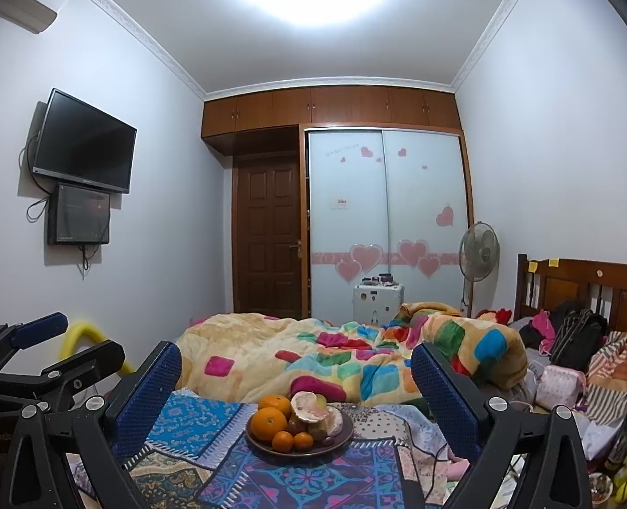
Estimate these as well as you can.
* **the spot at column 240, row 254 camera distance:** 10.0 feet
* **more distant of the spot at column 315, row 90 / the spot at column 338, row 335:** the spot at column 315, row 90
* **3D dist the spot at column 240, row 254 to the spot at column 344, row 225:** 4.4 feet
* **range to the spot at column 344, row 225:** 7.7 feet
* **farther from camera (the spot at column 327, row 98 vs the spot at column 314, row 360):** the spot at column 327, row 98
